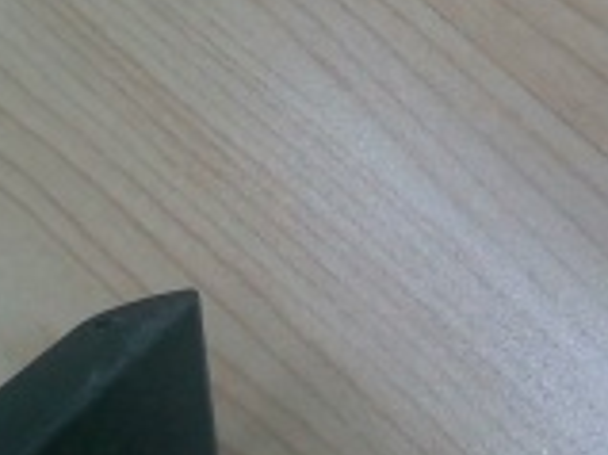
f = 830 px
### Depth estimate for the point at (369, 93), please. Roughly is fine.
about 5 in

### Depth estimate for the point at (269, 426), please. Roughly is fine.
about 4 in

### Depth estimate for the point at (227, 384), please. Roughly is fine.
about 4 in

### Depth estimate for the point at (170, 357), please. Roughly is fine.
about 3 in

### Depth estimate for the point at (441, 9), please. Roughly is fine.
about 5 in

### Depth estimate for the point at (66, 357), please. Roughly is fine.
about 3 in

